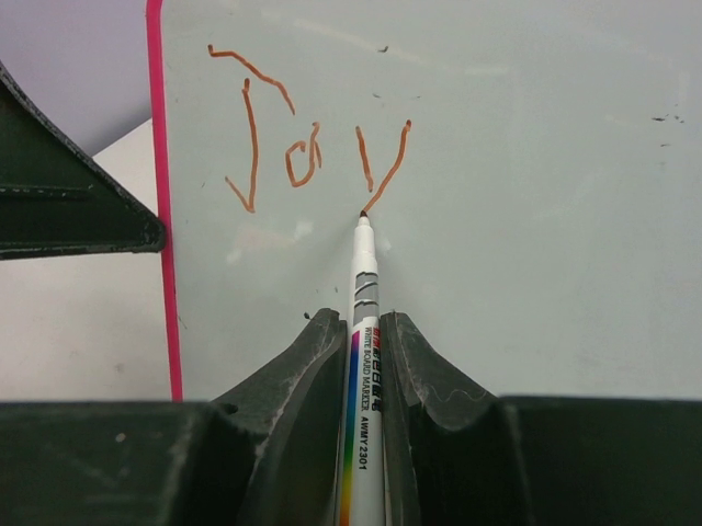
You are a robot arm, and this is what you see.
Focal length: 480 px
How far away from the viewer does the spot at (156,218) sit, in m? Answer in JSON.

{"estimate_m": 0.219}

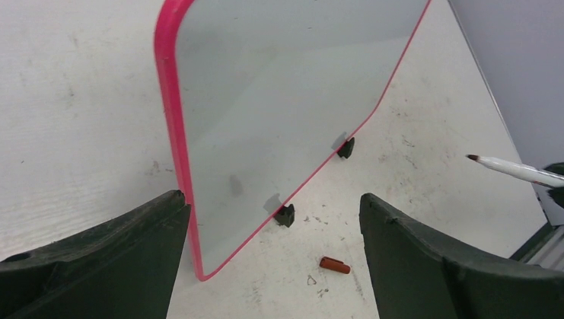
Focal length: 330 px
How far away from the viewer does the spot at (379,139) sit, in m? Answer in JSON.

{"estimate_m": 0.523}

